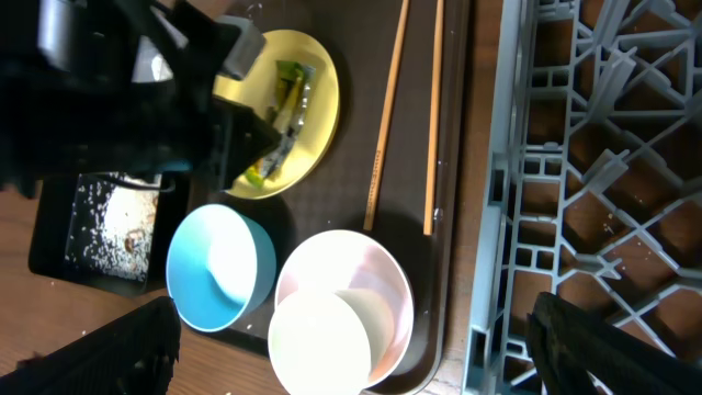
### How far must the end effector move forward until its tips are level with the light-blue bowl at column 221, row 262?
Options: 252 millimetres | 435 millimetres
252 millimetres

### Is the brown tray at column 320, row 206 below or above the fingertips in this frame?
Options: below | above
above

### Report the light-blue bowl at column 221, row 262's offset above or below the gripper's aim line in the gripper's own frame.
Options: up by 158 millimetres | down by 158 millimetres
down by 158 millimetres

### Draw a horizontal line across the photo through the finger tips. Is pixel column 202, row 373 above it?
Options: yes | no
no

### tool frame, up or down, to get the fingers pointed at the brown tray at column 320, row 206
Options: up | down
down

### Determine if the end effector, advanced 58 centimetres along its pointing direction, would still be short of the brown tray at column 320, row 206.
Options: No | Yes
No

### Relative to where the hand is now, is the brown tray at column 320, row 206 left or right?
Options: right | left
left

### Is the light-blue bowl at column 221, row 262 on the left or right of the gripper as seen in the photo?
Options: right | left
left

